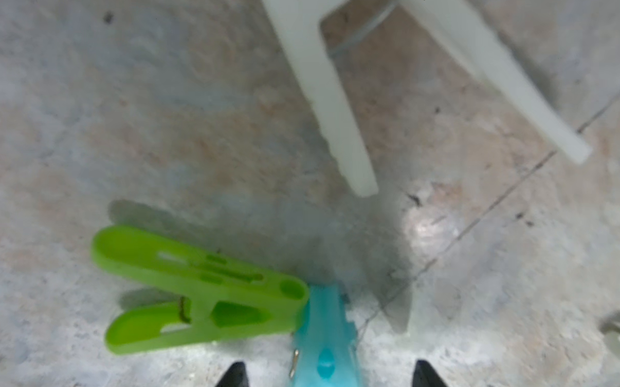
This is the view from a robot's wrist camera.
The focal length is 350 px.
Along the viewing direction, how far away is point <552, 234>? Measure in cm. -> 8.7 cm
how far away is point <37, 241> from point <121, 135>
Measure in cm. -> 3.6 cm
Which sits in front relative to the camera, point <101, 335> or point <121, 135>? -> point <121, 135>
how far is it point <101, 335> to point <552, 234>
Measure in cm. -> 12.6 cm
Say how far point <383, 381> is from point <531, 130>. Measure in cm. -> 8.5 cm
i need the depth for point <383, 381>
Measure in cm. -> 11.4 cm
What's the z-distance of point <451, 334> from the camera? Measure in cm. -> 10.4 cm
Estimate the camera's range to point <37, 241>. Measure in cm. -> 8.7 cm
